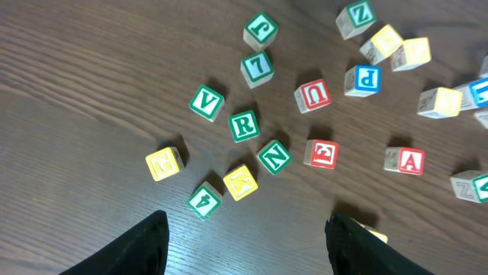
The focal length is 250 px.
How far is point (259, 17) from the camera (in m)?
0.288
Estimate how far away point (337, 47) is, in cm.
32.2
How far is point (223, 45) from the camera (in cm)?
31.6
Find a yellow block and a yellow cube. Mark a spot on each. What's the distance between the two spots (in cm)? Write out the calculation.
Yellow block: pixel (386, 39), depth: about 29.3 cm
Yellow cube: pixel (165, 163), depth: about 27.7 cm
Offset in the image plane: about 29.7 cm
Depth offset = 29.3 - 27.7 = 1.6 cm
Straight-line distance = sqrt(offset in the image plane^2 + depth offset^2) = sqrt(29.7^2 + 1.6^2) = 29.7 cm
